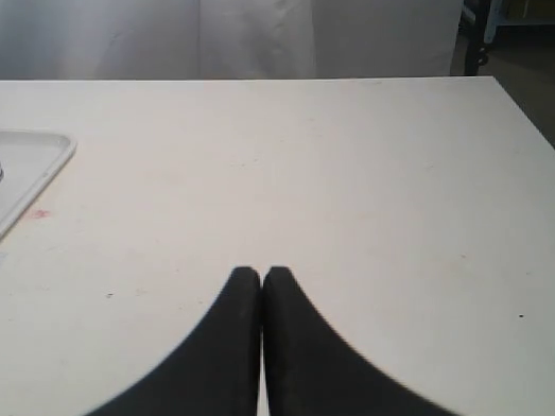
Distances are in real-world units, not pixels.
Find the distance between pixel <217, 328> and pixel <109, 265>.
Straight line: 330 millimetres.
Depth to pixel <406, 138>, please.
About 566 millimetres.
Tell me which of pixel <416, 57> and pixel <522, 339> is more distant from the lens.
That would be pixel <416, 57>.
